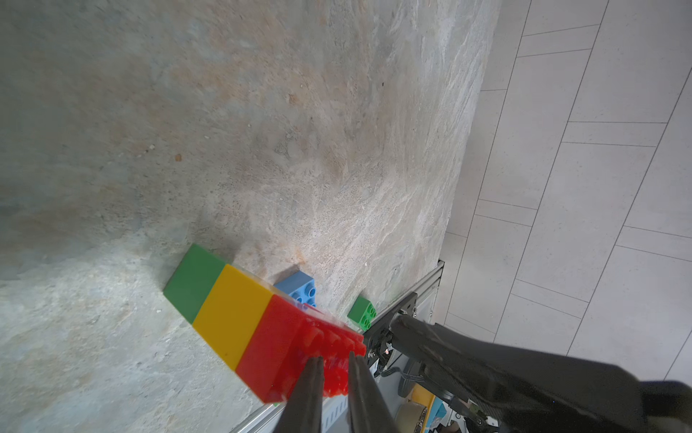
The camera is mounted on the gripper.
Q1. vertical gripper-frame offset to the yellow brick near (234,307)?
A1. Around 8 millimetres up, I think.

Q2. vertical gripper-frame offset to the green end brick near (191,283)?
A2. Around 5 millimetres up, I think.

Q3. Is the green end brick near (191,283) located on the left relative to the gripper in this image?
A3. yep

Q4. The yellow brick near (234,307), left or right of the fingertips, and how much?
A4. From here, 46 millimetres to the left.

Q5. What distance along the pointing axis separates the jaws from the yellow brick near (234,307)?
A5. 21 millimetres in the pointing direction.

